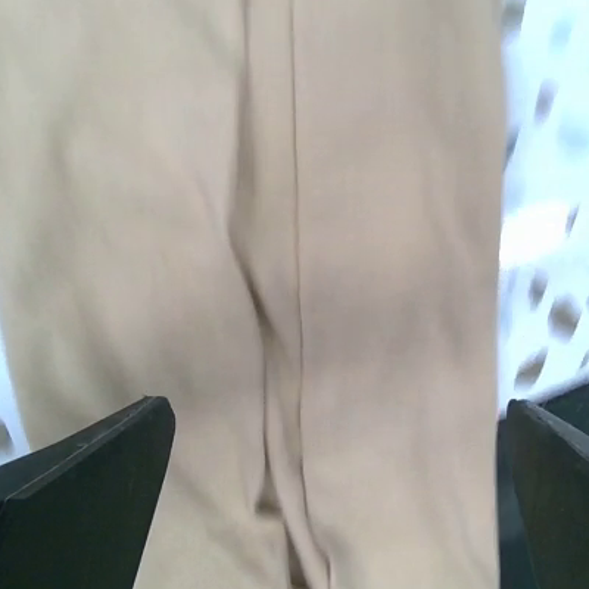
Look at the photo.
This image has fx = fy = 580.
By how much, and which way, is the tan cloth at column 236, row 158 off to the side of the gripper in inches? -> left: 1.9 inches
What is the depth gap between the gripper fingertips and the tan cloth, along the approach direction only in inches? -> around 5.3 inches
